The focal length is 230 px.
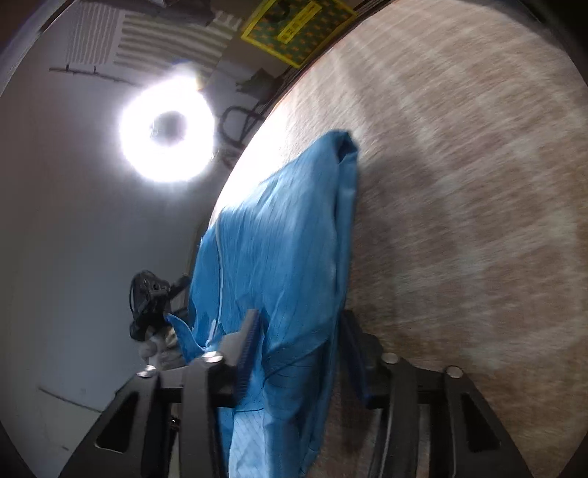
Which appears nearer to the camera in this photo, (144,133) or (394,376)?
(394,376)

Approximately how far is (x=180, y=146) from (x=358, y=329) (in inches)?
29.30

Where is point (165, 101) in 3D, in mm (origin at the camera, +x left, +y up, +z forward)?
(399, 471, 485)

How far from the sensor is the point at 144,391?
5.5 centimetres

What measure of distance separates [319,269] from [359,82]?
15.9 cm

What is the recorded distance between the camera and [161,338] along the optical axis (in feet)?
1.16

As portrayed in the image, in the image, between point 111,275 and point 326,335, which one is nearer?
point 326,335

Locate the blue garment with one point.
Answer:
[279,239]

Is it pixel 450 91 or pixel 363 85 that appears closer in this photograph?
pixel 450 91

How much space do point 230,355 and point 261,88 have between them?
1049 millimetres

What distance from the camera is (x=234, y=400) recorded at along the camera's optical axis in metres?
0.07

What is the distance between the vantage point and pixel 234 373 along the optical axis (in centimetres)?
7.4

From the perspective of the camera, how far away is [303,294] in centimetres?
10.7

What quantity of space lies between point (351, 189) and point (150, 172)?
0.71 meters

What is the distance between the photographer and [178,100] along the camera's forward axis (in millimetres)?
499

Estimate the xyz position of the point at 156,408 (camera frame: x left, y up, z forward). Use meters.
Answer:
(0.047, -0.052, 0.053)

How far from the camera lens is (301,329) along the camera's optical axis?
104 millimetres

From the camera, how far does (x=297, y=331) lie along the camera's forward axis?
0.10 meters

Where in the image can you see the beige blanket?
(459, 202)

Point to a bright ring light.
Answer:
[167, 127]
